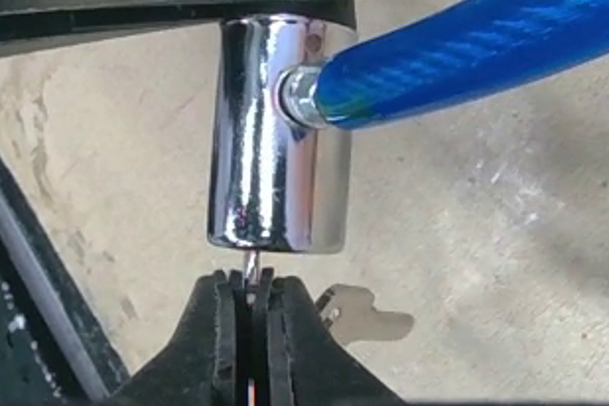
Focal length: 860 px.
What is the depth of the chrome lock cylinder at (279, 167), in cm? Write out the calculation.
Real span ≈ 3.8 cm
Edge pixels: (275, 251), (288, 17)
Apparent span = sqrt((288 - 275)^2 + (251 - 17)^2) = 234 px
Depth = focal length * real span / apparent span = 860 * 3.8 / 234 = 14.0 cm
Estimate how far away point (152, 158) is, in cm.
27.6
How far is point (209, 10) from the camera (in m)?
0.152
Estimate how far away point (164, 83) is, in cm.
27.1
